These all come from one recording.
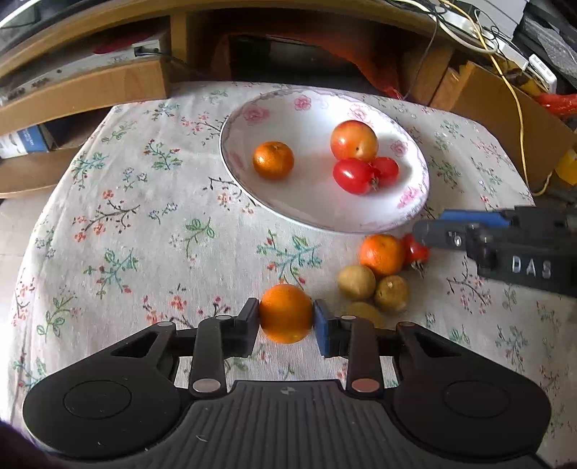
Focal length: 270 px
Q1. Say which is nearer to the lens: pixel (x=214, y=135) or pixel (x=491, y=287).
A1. pixel (x=491, y=287)

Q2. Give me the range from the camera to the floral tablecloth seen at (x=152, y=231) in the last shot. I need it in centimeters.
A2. 18.6

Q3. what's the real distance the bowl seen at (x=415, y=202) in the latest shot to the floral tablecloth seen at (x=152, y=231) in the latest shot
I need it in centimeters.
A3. 20.6

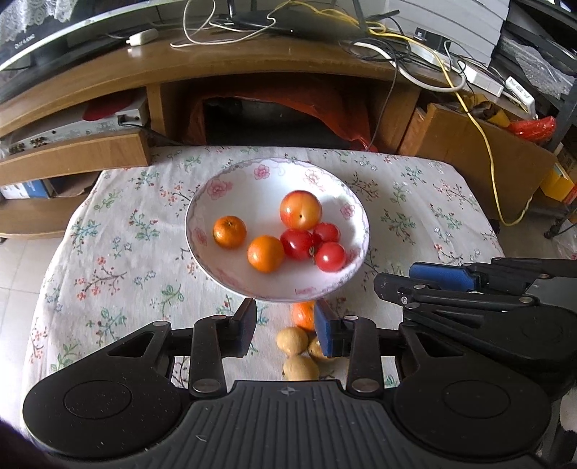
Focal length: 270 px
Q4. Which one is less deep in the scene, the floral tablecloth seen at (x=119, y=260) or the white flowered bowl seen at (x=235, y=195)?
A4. floral tablecloth

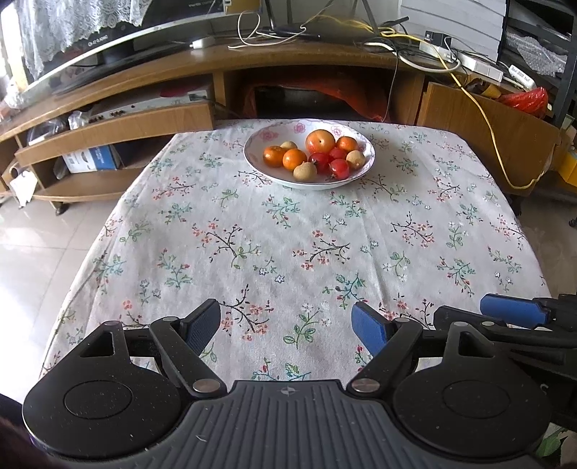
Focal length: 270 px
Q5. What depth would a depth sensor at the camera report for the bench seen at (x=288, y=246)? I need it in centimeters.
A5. 29.2

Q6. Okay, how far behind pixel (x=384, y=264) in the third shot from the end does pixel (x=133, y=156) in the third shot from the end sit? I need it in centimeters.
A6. 4.3

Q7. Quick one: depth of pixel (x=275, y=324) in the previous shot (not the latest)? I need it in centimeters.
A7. 23.6

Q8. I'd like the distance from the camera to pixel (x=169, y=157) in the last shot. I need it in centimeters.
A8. 40.4

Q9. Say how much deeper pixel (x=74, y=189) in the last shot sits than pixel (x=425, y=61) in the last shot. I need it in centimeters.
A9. 20.5

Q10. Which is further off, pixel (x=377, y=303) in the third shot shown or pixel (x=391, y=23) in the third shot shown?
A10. pixel (x=391, y=23) in the third shot shown

